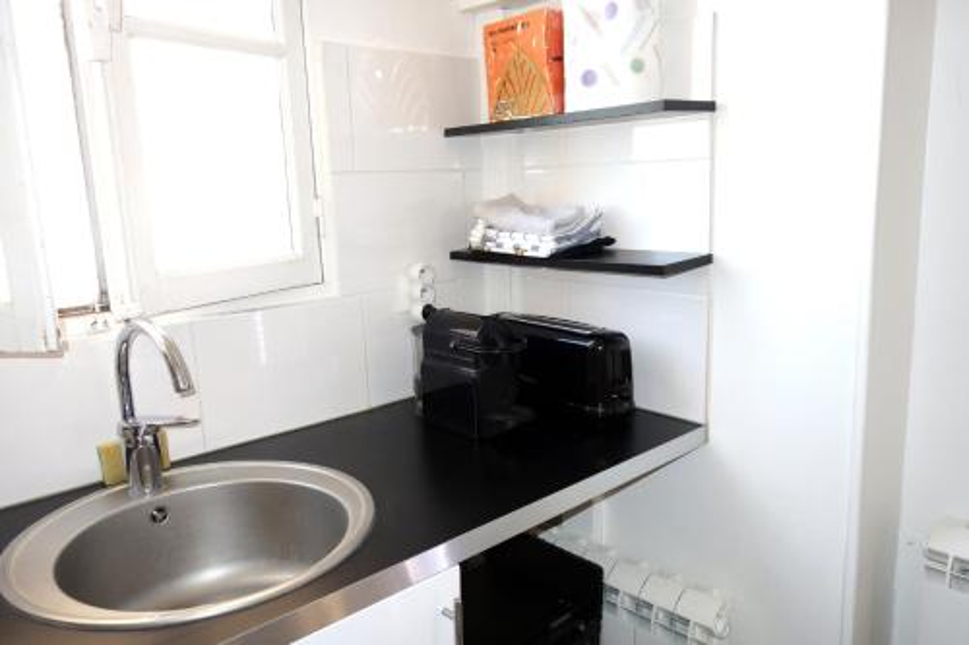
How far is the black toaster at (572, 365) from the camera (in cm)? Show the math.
Edge pixels: (495, 316), (630, 342)
True size ≈ 29.7 cm
Size in the image = √((630 − 495)² + (342 − 316)²) = 137 px
Focal length ≈ 720 px
Depth = focal length × true size / size in the image = 720 × 29.7 / 137 = 156.1 cm
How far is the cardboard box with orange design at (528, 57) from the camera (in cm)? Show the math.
Edge pixels: (526, 10), (526, 117)
True size ≈ 23.5 cm
Size in the image = 117 − 10 = 107 px
Depth = focal length × true size / size in the image = 720 × 23.5 / 107 = 158.1 cm
